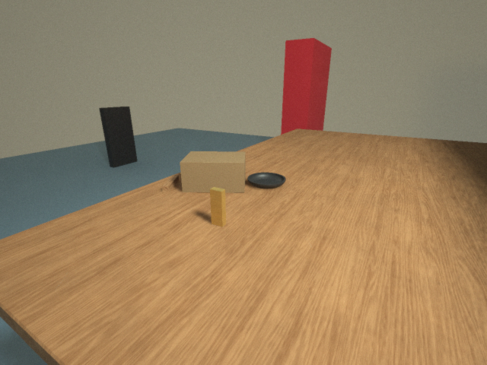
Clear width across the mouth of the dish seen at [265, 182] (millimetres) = 89
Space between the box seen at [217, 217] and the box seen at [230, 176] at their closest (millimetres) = 138
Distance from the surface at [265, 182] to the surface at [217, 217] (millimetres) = 247
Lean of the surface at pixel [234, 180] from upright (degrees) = 0
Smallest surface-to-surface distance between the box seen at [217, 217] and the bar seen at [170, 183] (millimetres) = 190
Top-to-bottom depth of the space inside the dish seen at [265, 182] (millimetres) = 14
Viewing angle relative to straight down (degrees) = 70
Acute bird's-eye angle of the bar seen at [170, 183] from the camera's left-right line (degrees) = 88
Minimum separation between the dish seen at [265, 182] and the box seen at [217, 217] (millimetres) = 179
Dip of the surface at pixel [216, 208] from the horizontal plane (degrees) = 90
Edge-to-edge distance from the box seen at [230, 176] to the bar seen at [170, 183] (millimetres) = 32
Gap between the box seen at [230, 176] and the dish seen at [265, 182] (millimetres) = 6
